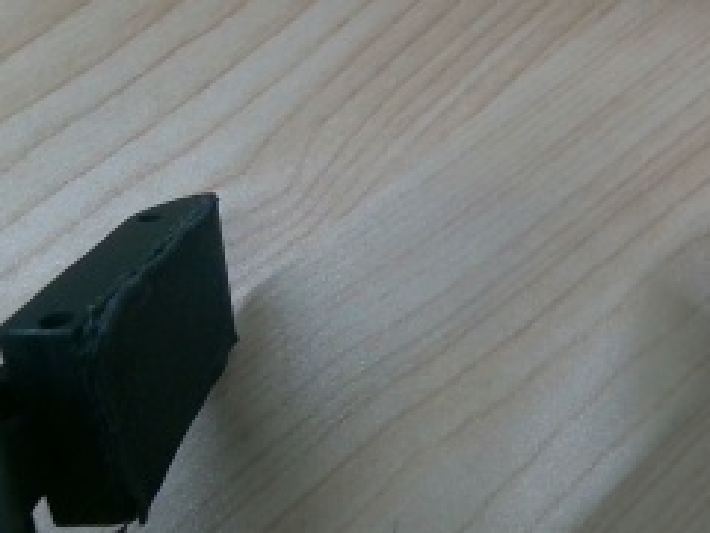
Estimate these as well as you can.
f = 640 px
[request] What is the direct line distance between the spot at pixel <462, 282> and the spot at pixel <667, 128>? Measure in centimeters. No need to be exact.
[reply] approximately 5 cm
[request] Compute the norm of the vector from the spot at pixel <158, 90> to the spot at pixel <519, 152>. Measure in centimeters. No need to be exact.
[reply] approximately 7 cm
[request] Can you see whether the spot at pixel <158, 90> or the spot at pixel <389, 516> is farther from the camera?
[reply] the spot at pixel <158, 90>
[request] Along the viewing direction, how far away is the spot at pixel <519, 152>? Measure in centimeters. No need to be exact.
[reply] approximately 12 cm
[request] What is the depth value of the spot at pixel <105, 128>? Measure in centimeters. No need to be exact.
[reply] approximately 13 cm
